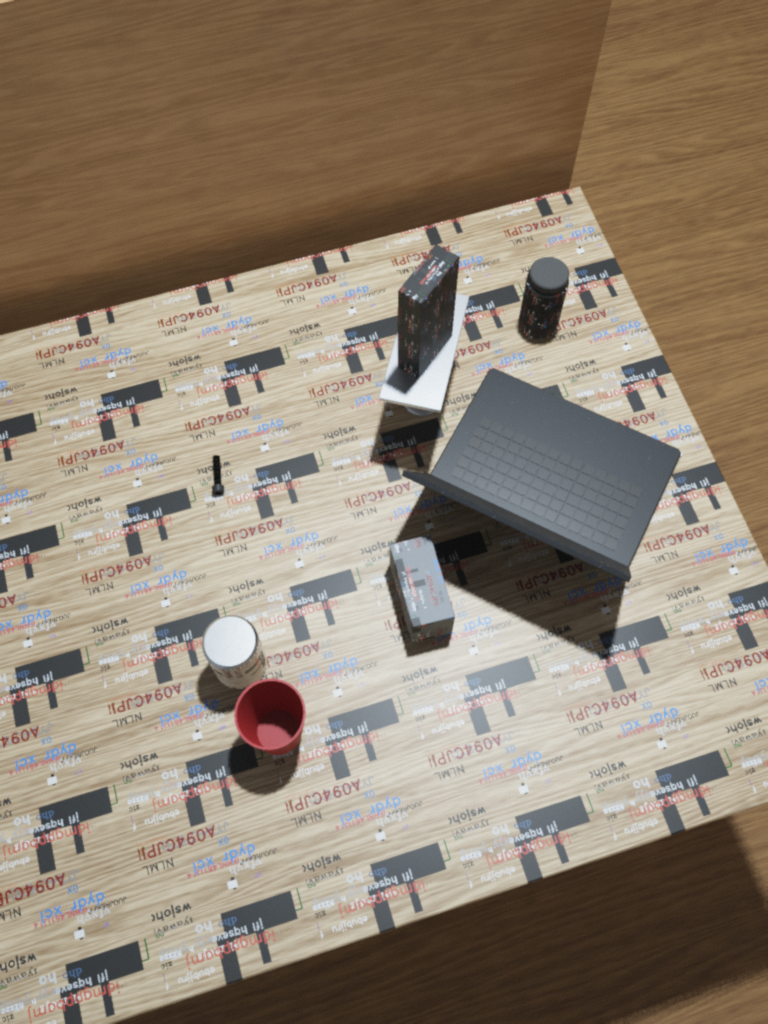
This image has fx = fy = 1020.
**Question:** Could you estimate how far the can located at 234,651 is from the camera? Answer in a sentence.
**Answer:** Seen from the camera, the can located at 234,651 lies at a depth of 4.3 ft.

**Question:** what is distance of the jar located at 543,297 to the camera
Answer in a sentence.
**Answer:** The estimated depth of the jar located at 543,297 from the camera is 5.0 ft.

**Question:** How far back from the lens is the spot at 743,649? Answer in a sentence.
**Answer:** Looking through the camera, the spot at 743,649 is about 4.7 ft away.

**Question:** What's the depth of the box located at 421,588 in this frame? Answer in a sentence.
**Answer:** The box located at 421,588 lies at roughly 4.6 ft from the camera.

**Question:** Q: distance between the spot at 717,533 and the can located at 234,651? Answer in a sentence.
**Answer:** Between the spot at 717,533 and the can located at 234,651, the distance is 2.4 ft.

